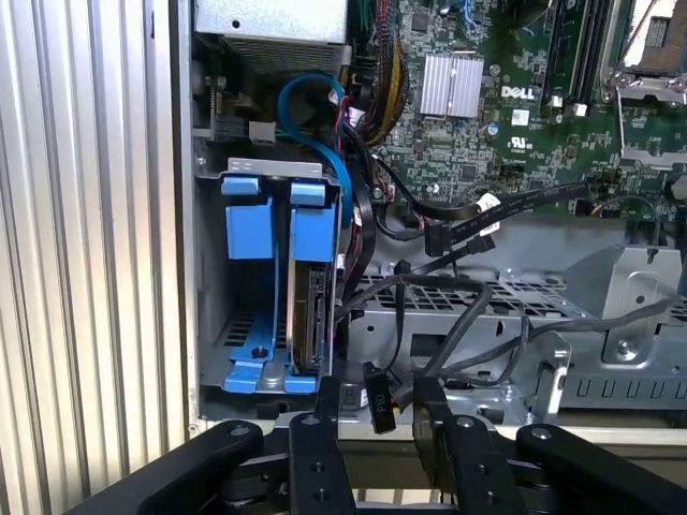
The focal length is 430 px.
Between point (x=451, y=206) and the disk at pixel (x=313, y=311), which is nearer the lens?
The disk at pixel (x=313, y=311).
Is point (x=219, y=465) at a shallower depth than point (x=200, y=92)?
Yes.
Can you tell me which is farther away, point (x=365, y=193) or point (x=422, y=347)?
Point (x=422, y=347).
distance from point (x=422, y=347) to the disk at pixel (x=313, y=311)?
102 mm.
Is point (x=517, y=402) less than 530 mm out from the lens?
Yes.
